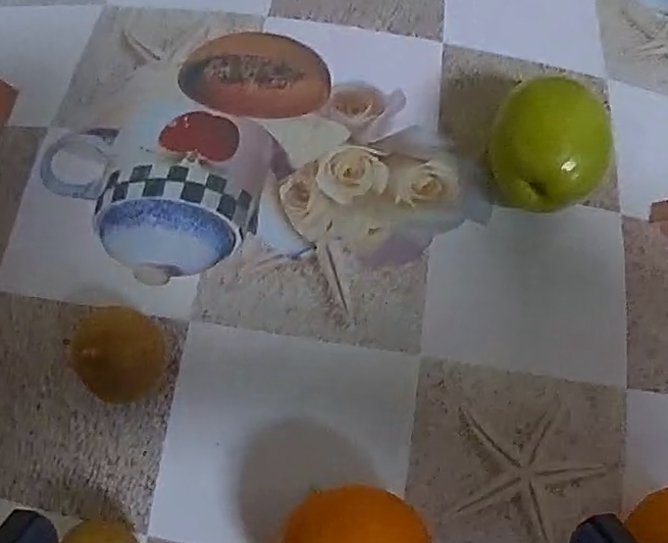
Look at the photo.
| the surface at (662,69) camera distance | 9.1 inches |
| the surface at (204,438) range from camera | 6.4 inches |
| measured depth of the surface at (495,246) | 7.5 inches |
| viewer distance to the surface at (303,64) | 8.5 inches |
